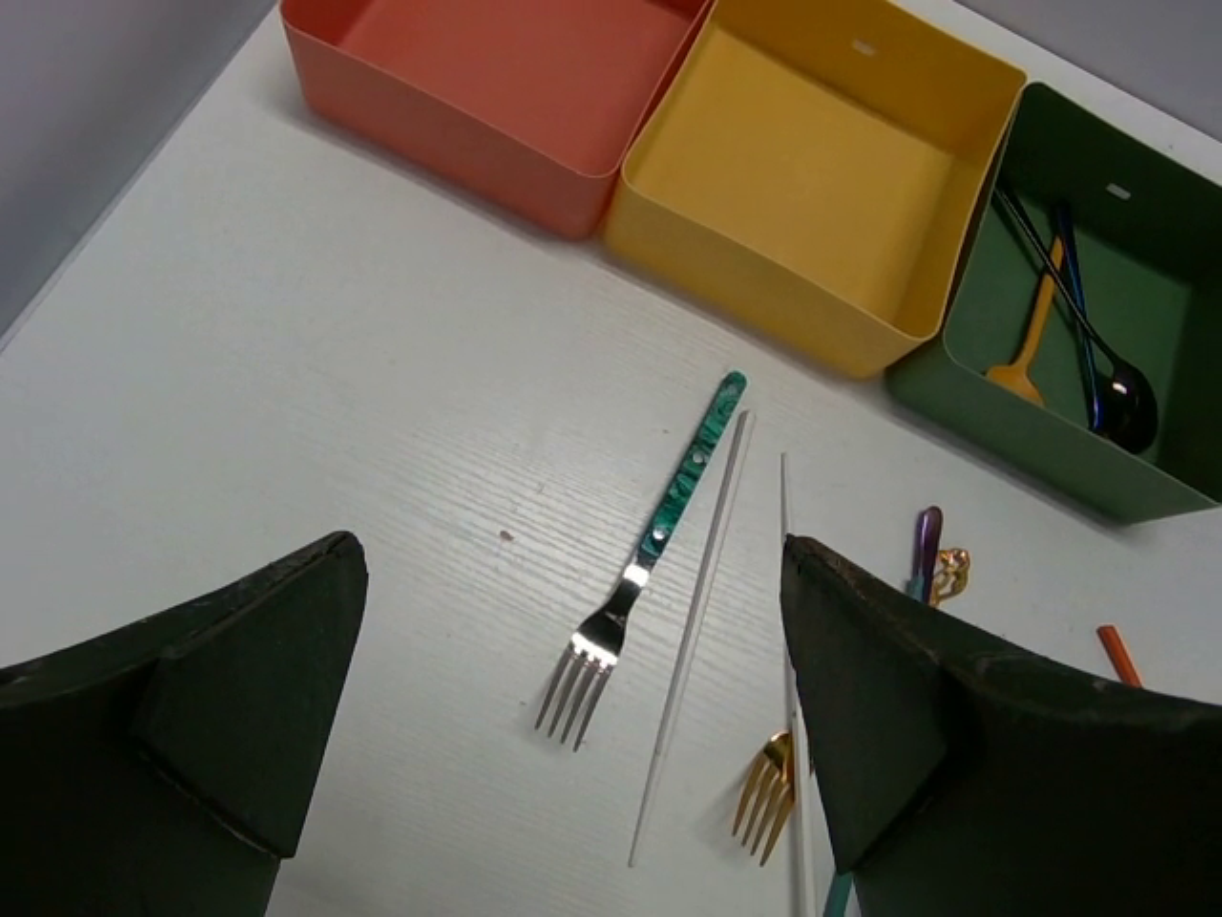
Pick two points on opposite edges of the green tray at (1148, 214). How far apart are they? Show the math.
Real span ~ 20.8 cm
Edges: (1034, 476), (1184, 169)
Span in the image = sqrt((1184 - 1034)**2 + (476 - 169)**2) = 342 px
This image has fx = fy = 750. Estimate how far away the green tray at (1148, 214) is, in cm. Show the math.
Distance from the camera = focal length * real span / span in the image = 750 * 20.8 / 342 = 45.6 cm
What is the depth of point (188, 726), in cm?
8.7
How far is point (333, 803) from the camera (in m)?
0.324
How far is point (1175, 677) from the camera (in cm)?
41.8
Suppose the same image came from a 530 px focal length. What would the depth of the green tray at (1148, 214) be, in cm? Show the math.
Distance from the camera = focal length * real span / span in the image = 530 * 20.8 / 342 = 32.2 cm
